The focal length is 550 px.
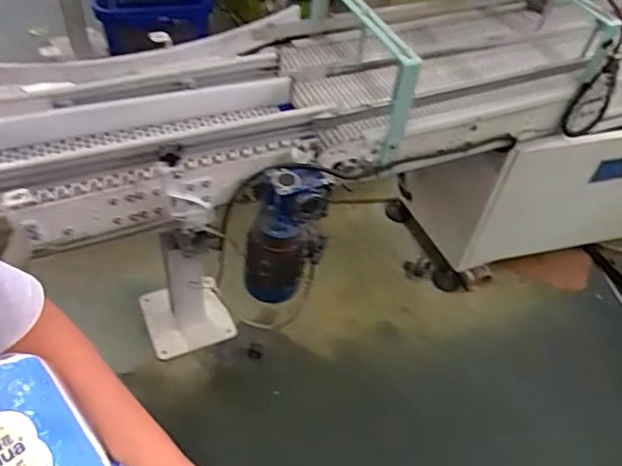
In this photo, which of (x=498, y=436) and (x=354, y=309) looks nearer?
(x=498, y=436)

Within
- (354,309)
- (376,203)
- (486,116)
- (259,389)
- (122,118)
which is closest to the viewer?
(122,118)

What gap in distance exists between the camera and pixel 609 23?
50.16 inches

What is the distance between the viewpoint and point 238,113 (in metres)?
1.153

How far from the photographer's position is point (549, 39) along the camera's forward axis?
59.06 inches

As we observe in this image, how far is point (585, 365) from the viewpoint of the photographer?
1.754m

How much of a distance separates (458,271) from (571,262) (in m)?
0.433

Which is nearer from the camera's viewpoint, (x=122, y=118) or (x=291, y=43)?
(x=122, y=118)

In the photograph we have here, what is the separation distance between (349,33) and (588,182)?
32.54 inches

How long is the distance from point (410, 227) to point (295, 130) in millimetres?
970

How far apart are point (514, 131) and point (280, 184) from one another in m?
0.640

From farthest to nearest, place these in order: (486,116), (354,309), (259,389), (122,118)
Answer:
(354,309)
(259,389)
(486,116)
(122,118)

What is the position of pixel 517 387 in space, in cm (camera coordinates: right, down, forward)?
(63.0, 47.5, 170.8)

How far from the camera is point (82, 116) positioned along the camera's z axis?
1017 mm

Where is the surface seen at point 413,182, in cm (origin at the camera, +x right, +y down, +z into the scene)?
(34.9, -17.2, 189.7)

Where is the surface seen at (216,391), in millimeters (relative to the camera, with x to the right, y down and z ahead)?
(-275, 462, 1586)

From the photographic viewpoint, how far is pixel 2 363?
1.095 ft

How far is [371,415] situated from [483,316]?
526mm

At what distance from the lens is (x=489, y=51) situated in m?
1.385

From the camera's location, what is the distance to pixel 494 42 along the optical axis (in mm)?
1388

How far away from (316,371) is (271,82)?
35.91 inches

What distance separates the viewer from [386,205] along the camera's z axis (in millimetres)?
2023
